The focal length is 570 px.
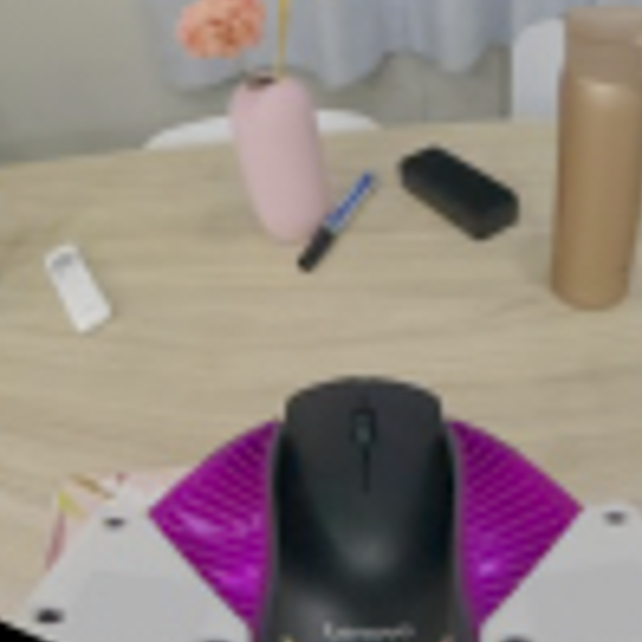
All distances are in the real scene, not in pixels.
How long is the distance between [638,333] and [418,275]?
18.1 cm

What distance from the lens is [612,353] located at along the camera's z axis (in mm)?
361

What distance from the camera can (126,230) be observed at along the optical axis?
575mm

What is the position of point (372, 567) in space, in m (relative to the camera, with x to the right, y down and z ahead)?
(0.010, 0.054, 0.115)

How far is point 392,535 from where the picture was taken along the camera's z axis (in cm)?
11.8

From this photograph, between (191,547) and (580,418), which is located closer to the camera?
(191,547)

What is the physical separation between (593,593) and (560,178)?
0.32m

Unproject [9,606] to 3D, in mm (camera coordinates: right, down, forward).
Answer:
(-204, 198, 289)

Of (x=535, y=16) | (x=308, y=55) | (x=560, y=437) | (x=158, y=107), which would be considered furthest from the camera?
(x=158, y=107)

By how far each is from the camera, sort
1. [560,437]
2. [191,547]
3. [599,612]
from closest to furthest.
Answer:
[599,612]
[191,547]
[560,437]

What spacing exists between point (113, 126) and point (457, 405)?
1.11 metres

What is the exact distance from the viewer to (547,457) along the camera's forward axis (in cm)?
31.9

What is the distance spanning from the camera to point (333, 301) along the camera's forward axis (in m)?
0.45

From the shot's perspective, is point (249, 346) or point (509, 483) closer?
point (509, 483)

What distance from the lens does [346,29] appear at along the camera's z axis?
831 millimetres

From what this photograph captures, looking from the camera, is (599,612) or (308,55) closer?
(599,612)

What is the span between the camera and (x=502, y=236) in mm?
470

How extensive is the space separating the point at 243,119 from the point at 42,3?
937 mm

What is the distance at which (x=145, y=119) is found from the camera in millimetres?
1165

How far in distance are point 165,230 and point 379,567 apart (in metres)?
0.50

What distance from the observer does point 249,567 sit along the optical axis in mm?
94

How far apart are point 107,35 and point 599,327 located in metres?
1.10

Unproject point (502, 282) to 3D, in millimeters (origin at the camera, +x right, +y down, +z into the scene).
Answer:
(142, -28, 432)
